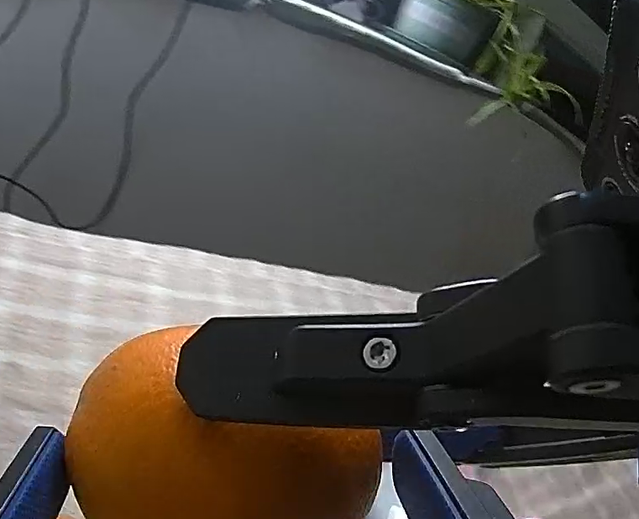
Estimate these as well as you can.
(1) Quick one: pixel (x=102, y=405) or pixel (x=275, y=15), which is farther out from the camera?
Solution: Pixel (x=275, y=15) is farther.
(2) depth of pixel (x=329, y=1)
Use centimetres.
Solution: Its depth is about 126.8 cm.
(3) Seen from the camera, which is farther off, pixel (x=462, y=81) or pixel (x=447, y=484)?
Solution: Pixel (x=462, y=81) is the farther one.
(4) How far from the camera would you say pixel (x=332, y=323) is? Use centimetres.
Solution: Somewhere near 7.9 cm.
